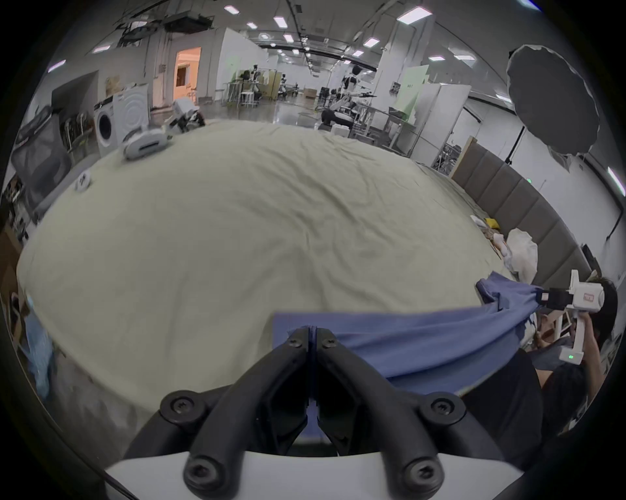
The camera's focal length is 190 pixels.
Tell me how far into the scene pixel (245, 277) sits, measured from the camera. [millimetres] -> About 225 mm.
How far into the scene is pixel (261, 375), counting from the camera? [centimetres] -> The depth is 6.2 cm.
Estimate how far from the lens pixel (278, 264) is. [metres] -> Pixel (278, 264) sits about 0.251 m away.
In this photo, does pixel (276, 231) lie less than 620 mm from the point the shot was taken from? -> yes
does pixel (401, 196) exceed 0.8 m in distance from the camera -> no
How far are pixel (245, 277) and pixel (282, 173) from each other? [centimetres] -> Roughly 31.2 cm in a straight line.
